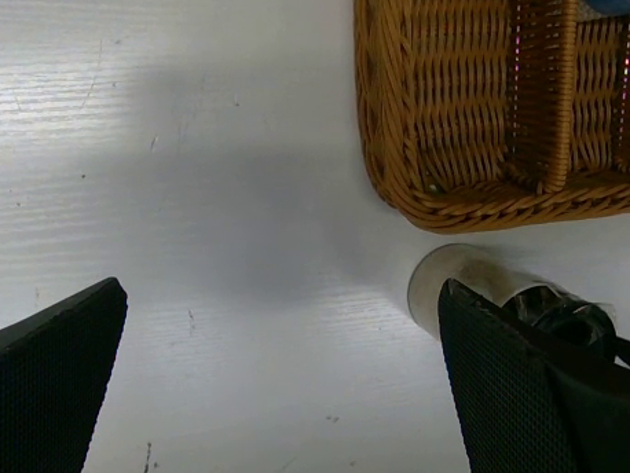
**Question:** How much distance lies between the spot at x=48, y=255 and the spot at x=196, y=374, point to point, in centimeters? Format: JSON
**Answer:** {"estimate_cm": 11.1}

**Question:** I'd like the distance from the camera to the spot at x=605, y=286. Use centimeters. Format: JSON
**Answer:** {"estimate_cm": 40.7}

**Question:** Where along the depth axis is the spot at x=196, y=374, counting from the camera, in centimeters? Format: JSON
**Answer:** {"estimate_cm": 32.8}

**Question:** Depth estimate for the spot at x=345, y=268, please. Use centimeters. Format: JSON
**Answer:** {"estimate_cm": 34.1}

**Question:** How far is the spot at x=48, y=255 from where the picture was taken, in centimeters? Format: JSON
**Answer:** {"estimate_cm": 28.7}

